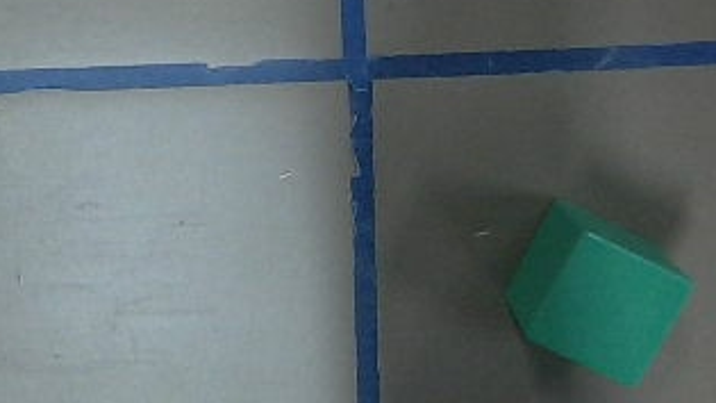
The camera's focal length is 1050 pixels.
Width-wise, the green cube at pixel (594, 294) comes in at 2.4 inches.
